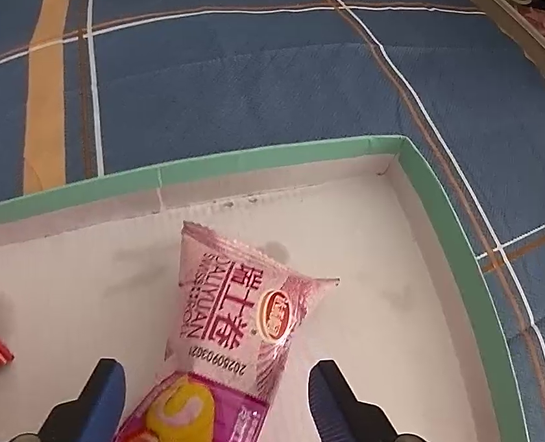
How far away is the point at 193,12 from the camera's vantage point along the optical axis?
0.877 feet

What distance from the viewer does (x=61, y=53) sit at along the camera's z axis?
0.234m

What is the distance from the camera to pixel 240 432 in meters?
0.110

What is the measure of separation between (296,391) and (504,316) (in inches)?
4.73

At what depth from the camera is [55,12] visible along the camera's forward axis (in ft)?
0.865

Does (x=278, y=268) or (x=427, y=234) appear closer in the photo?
(x=278, y=268)

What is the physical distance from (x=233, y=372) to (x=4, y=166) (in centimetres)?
17.6

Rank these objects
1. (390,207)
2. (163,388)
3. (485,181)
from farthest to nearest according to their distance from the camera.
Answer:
(485,181) > (390,207) > (163,388)

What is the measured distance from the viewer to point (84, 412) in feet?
0.250

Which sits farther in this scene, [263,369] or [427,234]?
[427,234]

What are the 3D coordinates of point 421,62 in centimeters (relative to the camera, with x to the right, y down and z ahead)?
(11.5, -12.1, 27.1)

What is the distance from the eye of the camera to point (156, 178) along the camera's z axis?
0.555 feet

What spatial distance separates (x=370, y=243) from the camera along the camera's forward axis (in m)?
0.190

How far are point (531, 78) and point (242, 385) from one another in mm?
368

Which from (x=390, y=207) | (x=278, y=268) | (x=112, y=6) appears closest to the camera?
(x=278, y=268)

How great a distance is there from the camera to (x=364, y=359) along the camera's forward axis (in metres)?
0.163

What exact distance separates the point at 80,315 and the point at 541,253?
25.7 centimetres

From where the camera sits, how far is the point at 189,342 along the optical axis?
0.395ft

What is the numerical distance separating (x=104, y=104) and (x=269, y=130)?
0.324 feet

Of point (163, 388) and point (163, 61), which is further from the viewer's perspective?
point (163, 61)

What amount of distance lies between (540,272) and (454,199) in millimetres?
71

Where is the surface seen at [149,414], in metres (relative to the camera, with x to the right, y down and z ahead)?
(-0.037, 0.060, 0.110)

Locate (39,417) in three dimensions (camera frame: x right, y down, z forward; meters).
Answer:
(-0.096, 0.082, 0.131)
